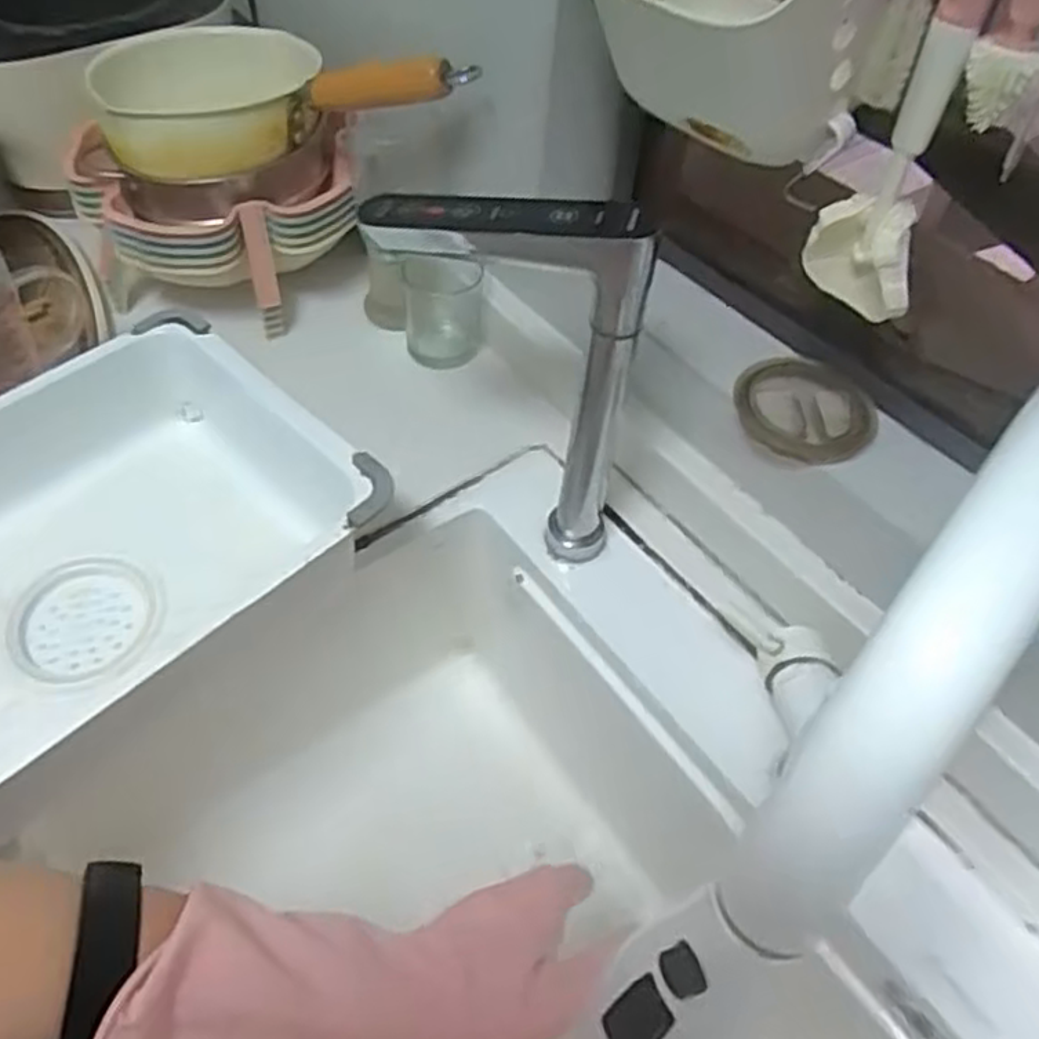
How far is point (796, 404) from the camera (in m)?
0.574
